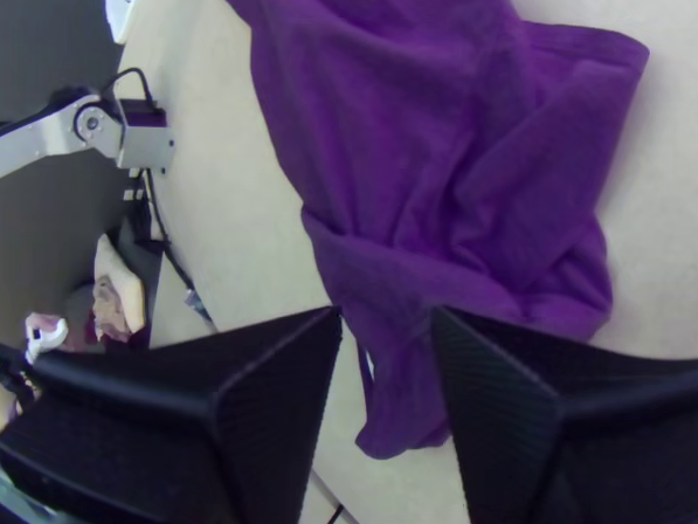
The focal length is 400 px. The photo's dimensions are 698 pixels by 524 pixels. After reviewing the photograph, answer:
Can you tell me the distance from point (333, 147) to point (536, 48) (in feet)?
0.374

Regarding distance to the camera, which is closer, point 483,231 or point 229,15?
point 483,231

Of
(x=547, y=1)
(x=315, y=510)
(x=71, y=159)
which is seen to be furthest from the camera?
(x=71, y=159)

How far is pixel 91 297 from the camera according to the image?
225.6cm

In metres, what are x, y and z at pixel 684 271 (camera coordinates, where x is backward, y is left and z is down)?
(-0.129, -0.144, 0.010)

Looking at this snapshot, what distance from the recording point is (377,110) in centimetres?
19.1

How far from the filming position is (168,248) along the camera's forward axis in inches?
17.64

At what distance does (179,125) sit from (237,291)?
19.6 centimetres

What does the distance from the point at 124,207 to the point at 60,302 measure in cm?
97.2

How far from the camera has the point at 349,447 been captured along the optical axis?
11.81 inches

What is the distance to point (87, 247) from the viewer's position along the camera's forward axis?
2149 millimetres

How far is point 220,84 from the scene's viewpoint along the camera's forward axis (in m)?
0.329

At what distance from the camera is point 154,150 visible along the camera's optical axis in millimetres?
413

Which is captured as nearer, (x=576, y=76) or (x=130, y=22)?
(x=576, y=76)

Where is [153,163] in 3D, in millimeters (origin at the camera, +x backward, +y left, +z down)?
(-425, 233, -109)

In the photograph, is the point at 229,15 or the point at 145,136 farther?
the point at 145,136

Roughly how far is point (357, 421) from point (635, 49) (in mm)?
290

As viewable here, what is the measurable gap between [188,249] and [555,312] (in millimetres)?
375

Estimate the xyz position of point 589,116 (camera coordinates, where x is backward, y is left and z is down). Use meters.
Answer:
(-0.130, -0.094, -0.056)

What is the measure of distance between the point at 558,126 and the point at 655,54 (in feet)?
0.203

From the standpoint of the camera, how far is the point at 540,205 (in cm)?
15.3

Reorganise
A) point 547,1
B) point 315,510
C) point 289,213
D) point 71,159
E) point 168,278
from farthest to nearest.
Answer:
1. point 71,159
2. point 168,278
3. point 315,510
4. point 289,213
5. point 547,1

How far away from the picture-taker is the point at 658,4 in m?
0.108
